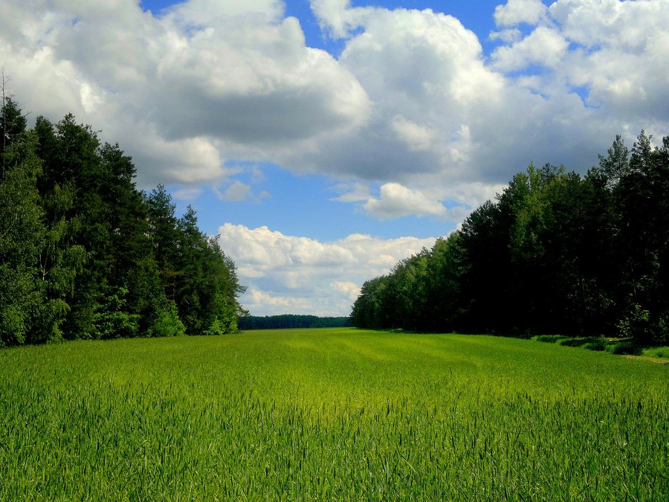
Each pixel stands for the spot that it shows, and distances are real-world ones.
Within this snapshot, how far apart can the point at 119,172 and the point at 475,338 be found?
127 ft

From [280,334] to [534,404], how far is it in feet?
232

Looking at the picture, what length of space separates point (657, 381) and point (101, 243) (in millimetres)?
41794

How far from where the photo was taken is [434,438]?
23.0ft

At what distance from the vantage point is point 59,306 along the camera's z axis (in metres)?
32.4

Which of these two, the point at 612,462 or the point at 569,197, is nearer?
the point at 612,462

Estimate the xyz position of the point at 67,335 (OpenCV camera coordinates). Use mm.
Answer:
(-22791, 7162, 39030)

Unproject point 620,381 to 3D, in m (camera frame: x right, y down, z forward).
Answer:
(8.44, 3.86, 14.38)

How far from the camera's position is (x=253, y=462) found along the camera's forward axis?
5700mm

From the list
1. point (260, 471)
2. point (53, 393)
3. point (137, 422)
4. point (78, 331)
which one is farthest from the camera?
point (78, 331)

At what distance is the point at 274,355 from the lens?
24826 millimetres

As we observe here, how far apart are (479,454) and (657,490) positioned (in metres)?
1.87

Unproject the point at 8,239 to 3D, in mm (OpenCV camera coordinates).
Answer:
(-19579, -709, 27330)

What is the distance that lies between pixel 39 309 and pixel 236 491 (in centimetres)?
3093

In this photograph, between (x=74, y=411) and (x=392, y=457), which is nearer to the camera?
(x=392, y=457)

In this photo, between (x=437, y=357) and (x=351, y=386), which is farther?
(x=437, y=357)

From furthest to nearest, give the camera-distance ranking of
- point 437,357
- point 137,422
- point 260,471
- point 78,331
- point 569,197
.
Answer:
point 569,197 > point 78,331 > point 437,357 > point 137,422 > point 260,471

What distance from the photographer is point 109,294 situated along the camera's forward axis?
1815 inches

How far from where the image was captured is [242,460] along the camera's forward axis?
228 inches

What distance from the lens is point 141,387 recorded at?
11153 millimetres

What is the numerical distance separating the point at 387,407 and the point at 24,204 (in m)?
28.1

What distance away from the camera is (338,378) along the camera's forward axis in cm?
1494

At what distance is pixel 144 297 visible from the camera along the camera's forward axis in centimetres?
4972
